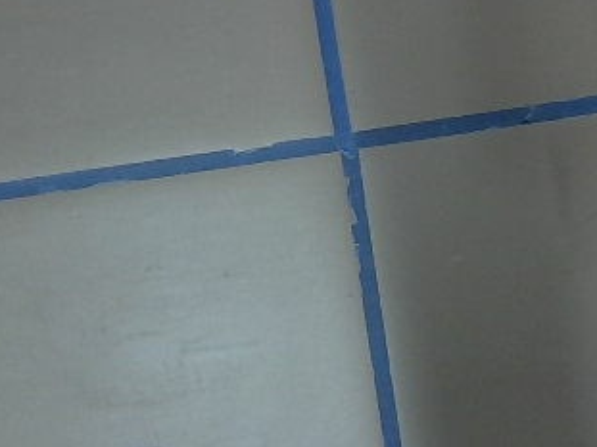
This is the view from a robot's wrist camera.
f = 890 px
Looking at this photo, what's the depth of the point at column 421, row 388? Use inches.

20.0 inches

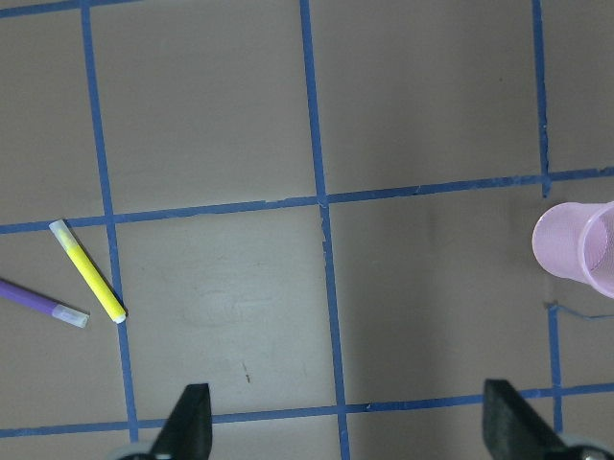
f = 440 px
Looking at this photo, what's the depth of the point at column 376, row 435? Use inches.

19.8 inches

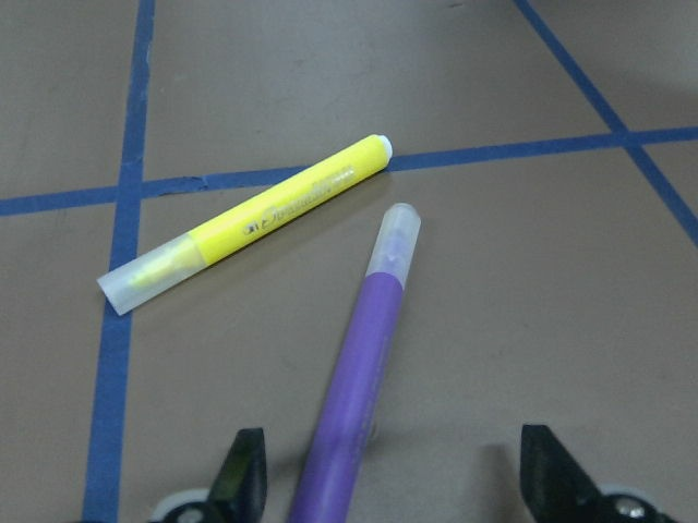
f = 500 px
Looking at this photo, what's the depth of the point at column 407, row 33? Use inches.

11.9 inches

